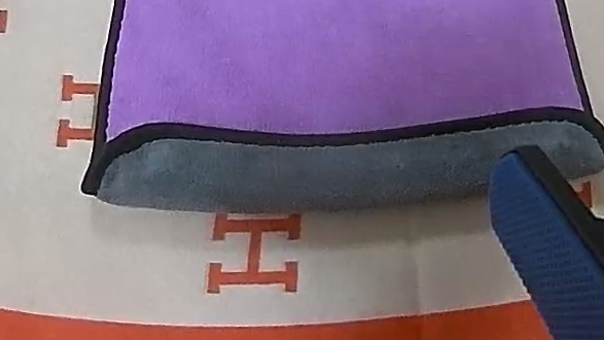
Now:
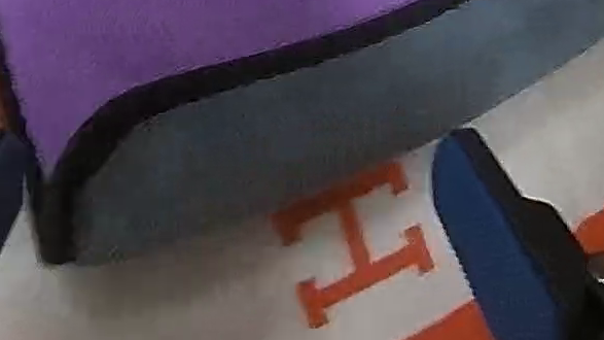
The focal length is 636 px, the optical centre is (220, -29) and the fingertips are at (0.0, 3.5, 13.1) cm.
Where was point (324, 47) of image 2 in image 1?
[276, 139]
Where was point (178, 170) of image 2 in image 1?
[160, 170]
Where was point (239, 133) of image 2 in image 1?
[201, 165]
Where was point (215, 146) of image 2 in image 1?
[184, 166]
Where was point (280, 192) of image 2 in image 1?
[216, 203]
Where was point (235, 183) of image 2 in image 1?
[193, 188]
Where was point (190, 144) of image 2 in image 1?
[171, 160]
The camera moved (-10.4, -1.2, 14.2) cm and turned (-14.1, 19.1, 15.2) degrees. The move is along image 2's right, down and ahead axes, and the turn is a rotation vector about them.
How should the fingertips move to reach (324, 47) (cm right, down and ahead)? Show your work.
Same point in image 1: (276, 139)
Lens distortion: small
With the camera's turn undone = (276, 139) rotated by (14.1, -19.1, -15.2) degrees = (85, -11)
Parallax in x = 85 − 324 = -239 px
Pixels from centre = 85 − 220 = -135 px
Depth = (focal length × move right − pixels from centre × move ahead) ÷ parallax = (636 × (-10.4) − (-135) × 14.2) ÷ (-239) = (-6614.4 − (-1917)) ÷ (-239) = -4697.4 ÷ (-239) = 19.7 cm
Right of the camera = (x − centre x) × depth ÷ focal length = (324 − 220) × 19.7 ÷ 636 = 3.2 cm
Down from the camera = (y − centre y) × depth ÷ focal length = (47 − (-29)) × 19.7 ÷ 636 = 2.4 cm
From the fingertips = (right, down, depth) − fingertips = (3.2, 2.4, 19.7) − (0.0, 3.5, 13.1) = (3.2, -1.1, 6.6) cm
Between the fingers? no
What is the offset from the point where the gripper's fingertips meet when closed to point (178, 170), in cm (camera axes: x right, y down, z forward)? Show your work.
Same point in image 1: (160, 170)
Lens distortion: small
With the camera's turn undone = (160, 170) rotated by (14.1, -19.1, -15.2) degrees = (-22, 54)
Parallax in x = -22 − 178 = -200 px
Pixels from centre = -22 − 220 = -242 px
Depth = (focal length × move right − pixels from centre × move ahead) ÷ parallax = (636 × (-10.4) − (-242) × 14.2) ÷ (-200) = (-6614.4 − (-3436.4)) ÷ (-200) = -3178 ÷ (-200) = 15.9 cm
Right of the camera ≈ -1.1 cm
Down from the camera ≈ 5.1 cm
From the fingertips = (right, down, depth) − fingertips = (-1.1, 5.1, 15.9) − (0.0, 3.5, 13.1) = (-1.1, 1.6, 2.8) cm
Between the fingers? no
